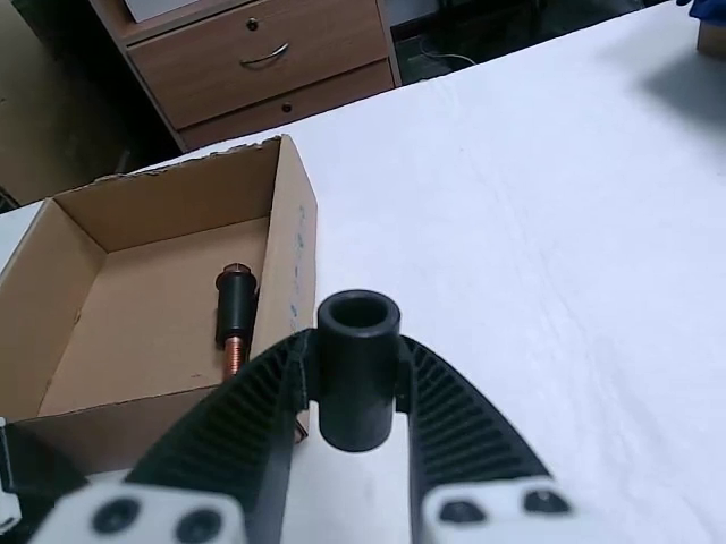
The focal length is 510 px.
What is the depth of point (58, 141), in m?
0.931
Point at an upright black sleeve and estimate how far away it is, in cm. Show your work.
Location: (360, 367)
Edge pixels: (309, 364), (399, 377)
Size in the image = √((399 − 309)² + (377 − 364)²) = 91 px
Real size ≈ 2.2 cm
Distance from the camera = focal length × real size ÷ size in the image = 510 × 2.2 ÷ 91 = 12.3 cm
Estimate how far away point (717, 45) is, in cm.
27.7
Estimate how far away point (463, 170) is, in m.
0.282
